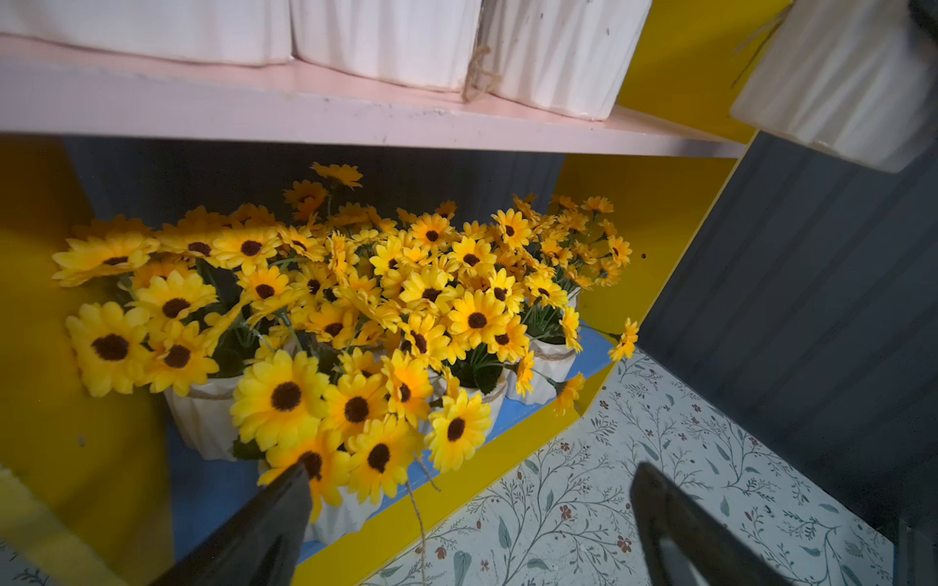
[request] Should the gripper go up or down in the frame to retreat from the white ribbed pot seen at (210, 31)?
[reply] Down
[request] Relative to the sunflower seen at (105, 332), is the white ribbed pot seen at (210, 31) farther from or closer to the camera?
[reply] Closer
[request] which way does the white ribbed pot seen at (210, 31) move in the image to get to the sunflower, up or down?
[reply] Down
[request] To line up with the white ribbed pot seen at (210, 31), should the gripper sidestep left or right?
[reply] Left
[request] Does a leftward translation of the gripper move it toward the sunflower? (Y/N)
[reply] Y
